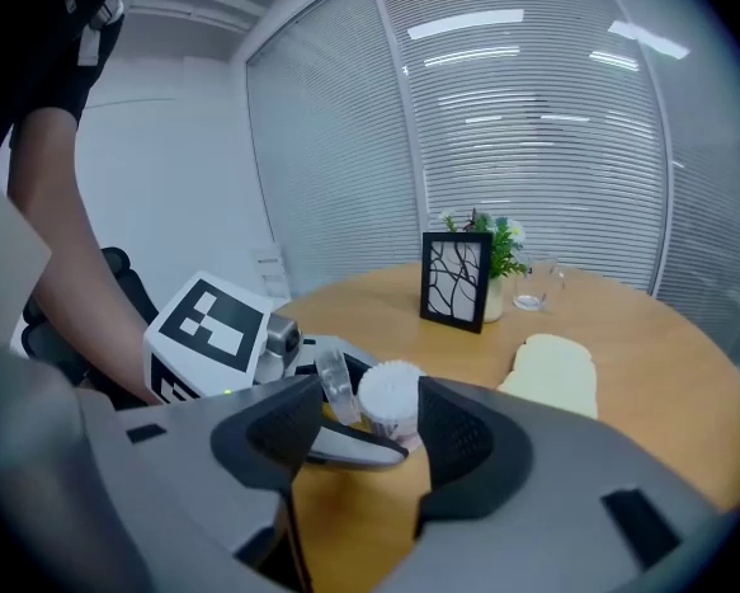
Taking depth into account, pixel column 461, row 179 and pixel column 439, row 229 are 21.4 centimeters apart.
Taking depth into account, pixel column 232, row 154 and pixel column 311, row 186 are 72.7 centimeters apart.
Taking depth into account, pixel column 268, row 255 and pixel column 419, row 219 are 110.2 centimeters apart.
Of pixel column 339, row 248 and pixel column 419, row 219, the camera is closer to pixel column 419, row 219.
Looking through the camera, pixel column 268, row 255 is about 129.9 centimeters away.
